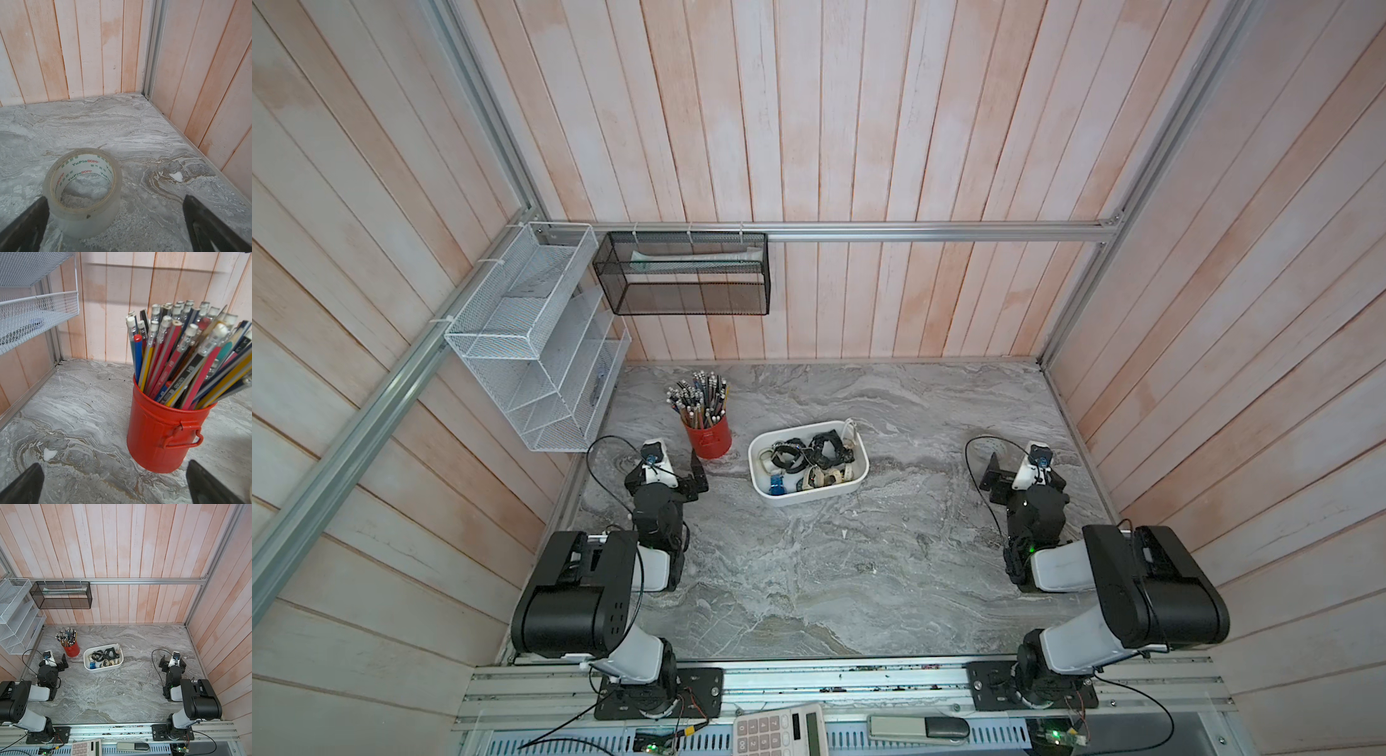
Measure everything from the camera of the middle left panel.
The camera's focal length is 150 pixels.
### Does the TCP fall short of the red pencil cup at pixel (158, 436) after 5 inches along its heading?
Nope

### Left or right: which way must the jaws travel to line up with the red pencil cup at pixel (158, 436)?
Right

